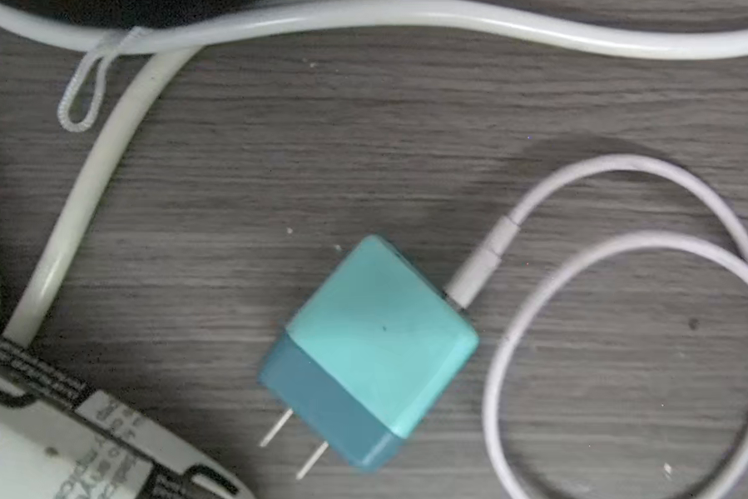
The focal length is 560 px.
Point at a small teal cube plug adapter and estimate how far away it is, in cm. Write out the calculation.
Location: (375, 344)
Edges: (308, 425), (432, 284)
Apparent size = √((432 - 308)² + (425 - 284)²) = 188 px
Real size ≈ 4.5 cm
Depth = focal length × real size / apparent size = 560 × 4.5 / 188 = 13.4 cm
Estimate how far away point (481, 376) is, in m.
0.168
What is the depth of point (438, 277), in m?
0.166
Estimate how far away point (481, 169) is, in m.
0.166
